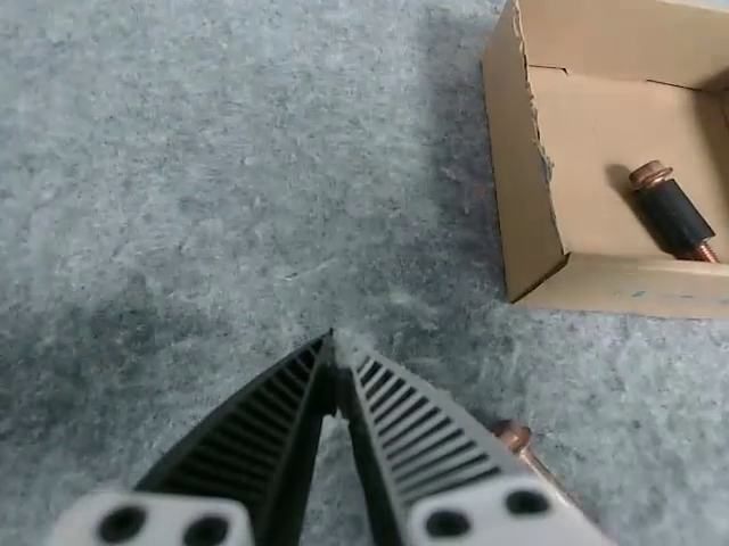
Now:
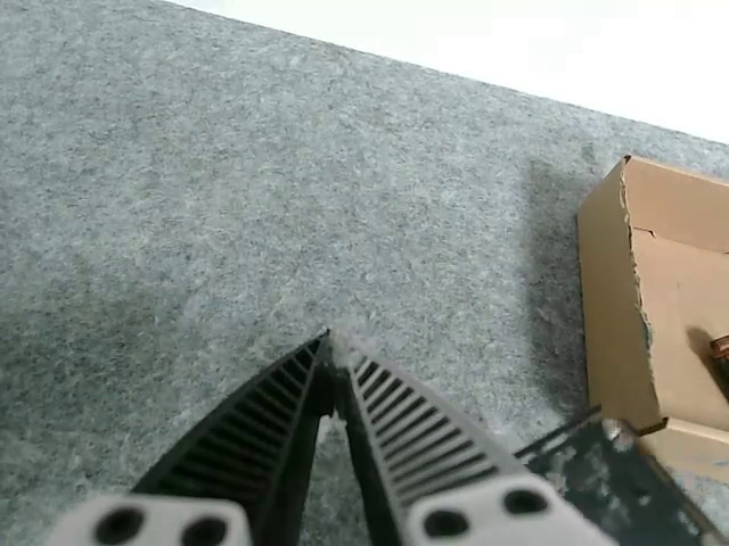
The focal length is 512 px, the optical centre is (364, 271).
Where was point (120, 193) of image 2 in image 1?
out of view
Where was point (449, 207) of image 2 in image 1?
[336, 72]
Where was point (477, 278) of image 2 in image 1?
[374, 145]
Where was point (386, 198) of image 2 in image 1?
[262, 72]
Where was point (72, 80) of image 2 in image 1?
out of view
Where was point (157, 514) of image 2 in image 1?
on the gripper
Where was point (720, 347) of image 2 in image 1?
[638, 179]
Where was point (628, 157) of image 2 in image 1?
out of view
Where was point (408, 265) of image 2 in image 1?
[294, 143]
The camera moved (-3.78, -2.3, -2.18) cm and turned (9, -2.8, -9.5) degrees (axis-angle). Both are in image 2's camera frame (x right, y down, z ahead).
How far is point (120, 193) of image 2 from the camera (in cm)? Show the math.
Match in image 1: out of view, so can't triangulate
Depth ≈ 26.6 cm
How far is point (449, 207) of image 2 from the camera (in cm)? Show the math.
Match in image 1: (336, 72)
Lens distortion: small
Without the rotation = (336, 72) rotated by (-9, 2.8, 9.5) degrees = (387, 160)
Shift in x = 387 − 449 = -62 px
Pixels from centre = 387 − 364 = 23 px
Depth = (focal length × move right − pixels from centre × move ahead) ÷ shift = (512 × (-3.78) − 23 × (-2.18)) ÷ (-62) = (-1935.36 − (-50.14)) ÷ (-62) = -1885.22 ÷ (-62) = 30.4 cm
